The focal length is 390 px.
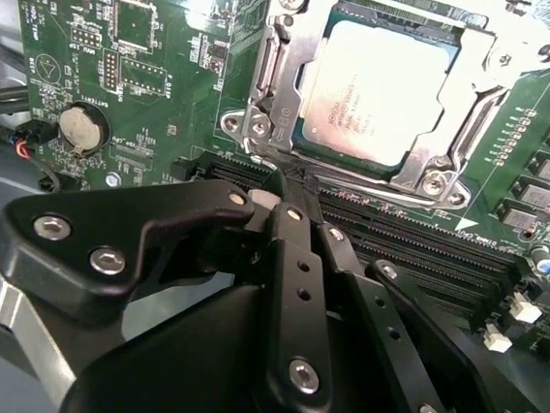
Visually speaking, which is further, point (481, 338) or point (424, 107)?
point (481, 338)

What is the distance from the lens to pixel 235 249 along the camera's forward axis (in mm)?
110

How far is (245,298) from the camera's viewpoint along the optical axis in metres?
0.083

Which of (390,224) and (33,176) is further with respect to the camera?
(33,176)

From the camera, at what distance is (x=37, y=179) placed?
0.641 ft

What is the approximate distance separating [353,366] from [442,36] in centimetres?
10.2

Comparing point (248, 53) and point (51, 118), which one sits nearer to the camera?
point (248, 53)

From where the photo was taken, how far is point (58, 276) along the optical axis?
63mm

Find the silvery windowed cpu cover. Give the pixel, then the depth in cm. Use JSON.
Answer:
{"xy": [275, 81], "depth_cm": 13.8}

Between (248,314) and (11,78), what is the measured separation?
186 mm

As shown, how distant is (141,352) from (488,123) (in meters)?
0.128

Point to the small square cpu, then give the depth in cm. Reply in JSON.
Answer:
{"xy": [383, 85], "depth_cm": 12.9}

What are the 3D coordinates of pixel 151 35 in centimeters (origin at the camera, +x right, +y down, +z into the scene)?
(-4.7, -6.5, 14.5)

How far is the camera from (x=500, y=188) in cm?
14.6

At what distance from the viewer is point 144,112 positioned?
16.2 cm

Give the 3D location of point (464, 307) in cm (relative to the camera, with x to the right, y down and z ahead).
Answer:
(8.5, 4.5, 17.3)

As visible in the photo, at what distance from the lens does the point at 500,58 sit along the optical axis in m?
0.121

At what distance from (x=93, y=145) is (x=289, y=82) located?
9.4 centimetres

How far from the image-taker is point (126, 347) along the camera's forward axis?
0.061 metres
